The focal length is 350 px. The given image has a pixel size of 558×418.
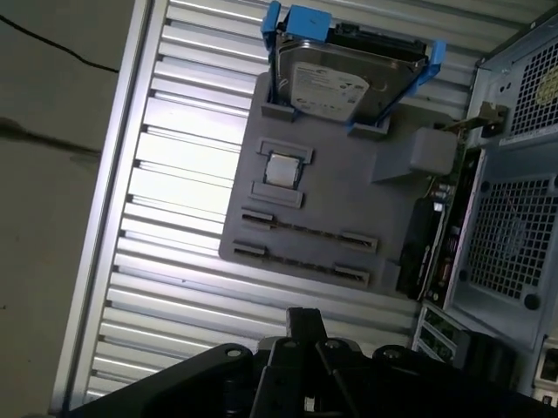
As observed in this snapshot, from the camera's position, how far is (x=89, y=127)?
3.772 feet

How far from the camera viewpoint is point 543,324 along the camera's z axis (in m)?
0.213

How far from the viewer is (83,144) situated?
1.143 m

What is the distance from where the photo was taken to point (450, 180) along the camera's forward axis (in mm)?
297

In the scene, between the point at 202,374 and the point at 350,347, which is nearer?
the point at 202,374

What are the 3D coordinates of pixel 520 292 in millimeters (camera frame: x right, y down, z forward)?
(168, 55, 237)

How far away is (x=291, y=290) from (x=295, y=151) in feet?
0.496

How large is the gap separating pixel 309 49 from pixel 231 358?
198mm

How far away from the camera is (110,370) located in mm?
383

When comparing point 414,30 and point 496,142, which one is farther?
point 414,30

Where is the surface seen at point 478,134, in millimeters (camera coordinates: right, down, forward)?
(207, -82, 356)

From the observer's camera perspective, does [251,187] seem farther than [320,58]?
Yes

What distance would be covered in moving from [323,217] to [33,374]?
1.394 meters

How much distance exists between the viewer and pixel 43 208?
117.5 cm

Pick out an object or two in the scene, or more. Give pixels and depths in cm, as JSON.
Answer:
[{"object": "thin dark strip", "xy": [302, 229], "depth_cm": 36.8}, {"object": "open case", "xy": [511, 219], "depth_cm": 26.5}, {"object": "gray holder", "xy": [350, 195], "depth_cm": 36.9}, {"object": "table", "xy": [165, 183], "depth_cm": 37.7}]

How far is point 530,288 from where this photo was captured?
230 mm

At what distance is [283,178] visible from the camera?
1.190 ft

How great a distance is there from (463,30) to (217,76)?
27.3 cm
